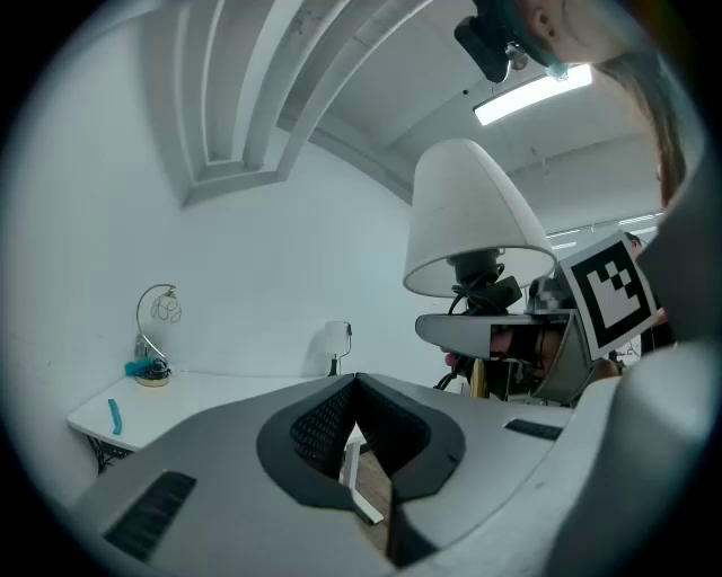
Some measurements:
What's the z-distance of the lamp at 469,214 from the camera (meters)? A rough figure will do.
I'd say 0.11 meters.
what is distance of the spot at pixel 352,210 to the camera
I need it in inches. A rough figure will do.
It's about 53 inches away.
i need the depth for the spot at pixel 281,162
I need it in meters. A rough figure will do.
0.85 meters.
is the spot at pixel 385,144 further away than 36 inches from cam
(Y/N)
Y
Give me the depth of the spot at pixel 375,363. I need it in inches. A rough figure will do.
Approximately 50 inches.
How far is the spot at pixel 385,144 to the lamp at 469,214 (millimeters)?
Best guess: 2593 millimeters.
